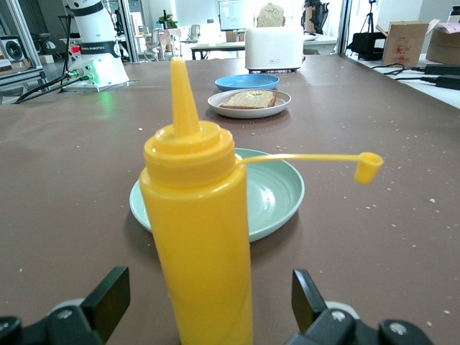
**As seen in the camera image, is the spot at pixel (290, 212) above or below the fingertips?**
Above

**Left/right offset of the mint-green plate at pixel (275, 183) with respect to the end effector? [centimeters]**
6.7 to the right

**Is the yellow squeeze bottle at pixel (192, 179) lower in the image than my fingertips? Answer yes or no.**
No

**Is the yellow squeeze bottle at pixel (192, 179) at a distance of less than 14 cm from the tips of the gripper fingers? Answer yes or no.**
Yes

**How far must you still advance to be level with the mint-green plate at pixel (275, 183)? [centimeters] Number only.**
18.8

